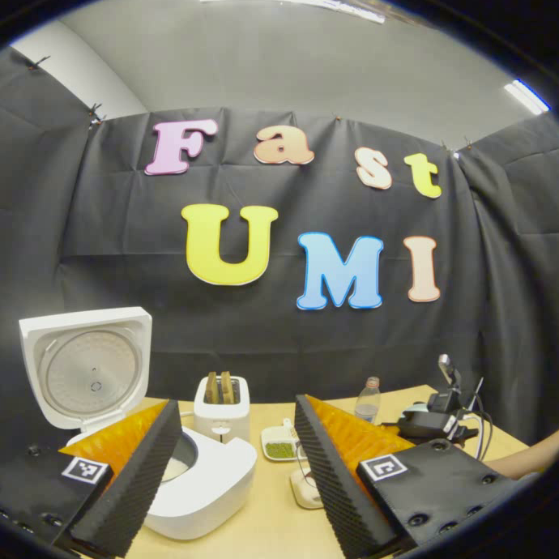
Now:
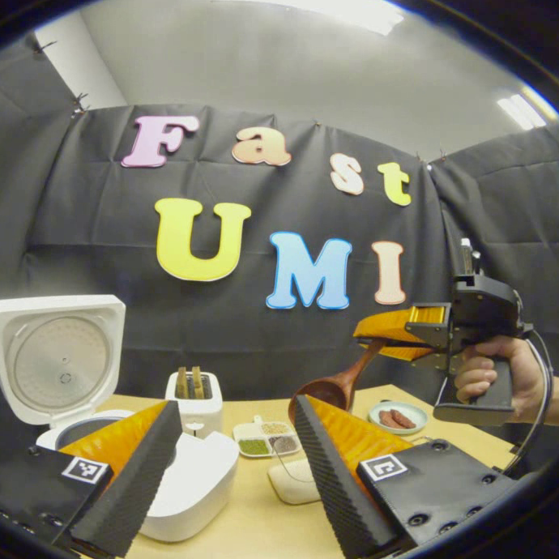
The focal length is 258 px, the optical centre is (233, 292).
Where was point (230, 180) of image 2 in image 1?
[254, 182]
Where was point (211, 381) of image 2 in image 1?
[240, 385]
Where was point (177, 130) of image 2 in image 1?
[196, 134]
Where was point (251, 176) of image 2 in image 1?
[275, 176]
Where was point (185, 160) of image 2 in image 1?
[207, 165]
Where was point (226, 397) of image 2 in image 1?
[254, 401]
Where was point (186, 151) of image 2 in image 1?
[208, 155]
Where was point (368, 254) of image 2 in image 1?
[400, 251]
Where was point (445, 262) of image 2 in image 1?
[481, 255]
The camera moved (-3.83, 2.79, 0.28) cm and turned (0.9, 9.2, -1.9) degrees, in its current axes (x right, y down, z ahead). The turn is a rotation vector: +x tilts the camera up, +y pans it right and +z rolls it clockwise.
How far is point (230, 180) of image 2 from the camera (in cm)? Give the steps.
Same point in image 1: (254, 182)
Lens distortion: too large to triangulate
Depth ~ 92.7 cm
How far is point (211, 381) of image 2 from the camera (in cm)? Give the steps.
Same point in image 1: (240, 385)
Lens distortion: too large to triangulate
Depth ~ 68.1 cm
